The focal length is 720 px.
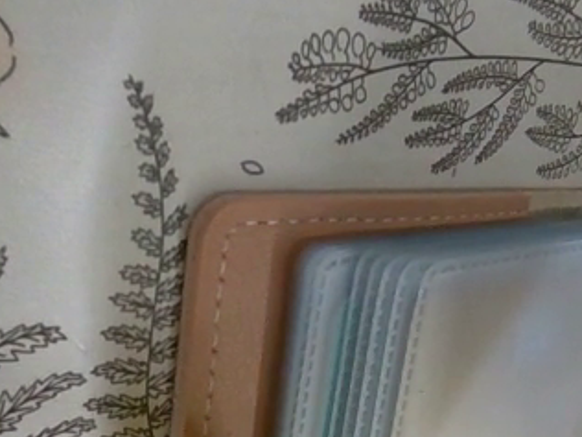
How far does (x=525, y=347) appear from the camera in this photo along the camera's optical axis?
104 mm

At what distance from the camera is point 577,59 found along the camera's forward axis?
0.120m

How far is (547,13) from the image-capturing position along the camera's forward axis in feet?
0.368

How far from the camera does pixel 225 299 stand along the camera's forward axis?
0.083 metres

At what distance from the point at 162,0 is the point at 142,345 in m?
0.037

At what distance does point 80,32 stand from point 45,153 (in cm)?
1.2

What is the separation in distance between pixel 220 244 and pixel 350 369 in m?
0.023

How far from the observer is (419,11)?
95mm

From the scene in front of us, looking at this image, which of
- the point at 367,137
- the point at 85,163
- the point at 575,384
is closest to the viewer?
the point at 85,163

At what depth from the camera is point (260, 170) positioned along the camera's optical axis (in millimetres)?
85

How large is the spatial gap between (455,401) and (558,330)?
0.89 inches

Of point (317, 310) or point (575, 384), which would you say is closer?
point (317, 310)

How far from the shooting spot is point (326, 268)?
8.7 cm

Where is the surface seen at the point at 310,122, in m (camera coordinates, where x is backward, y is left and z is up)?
(-0.088, -0.002, 0.011)

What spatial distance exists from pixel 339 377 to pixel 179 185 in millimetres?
32

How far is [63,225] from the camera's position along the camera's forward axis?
0.233ft

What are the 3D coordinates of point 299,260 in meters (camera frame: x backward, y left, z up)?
(-0.088, -0.001, -0.005)

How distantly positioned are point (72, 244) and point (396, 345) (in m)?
0.040

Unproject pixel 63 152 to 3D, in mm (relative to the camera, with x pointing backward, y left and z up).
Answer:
(-69, 22, 7)

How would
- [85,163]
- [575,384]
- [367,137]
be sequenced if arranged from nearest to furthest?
[85,163], [367,137], [575,384]

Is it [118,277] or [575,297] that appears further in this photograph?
[575,297]

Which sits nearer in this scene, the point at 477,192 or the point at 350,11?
the point at 350,11

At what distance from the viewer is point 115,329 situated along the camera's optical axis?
0.078 metres
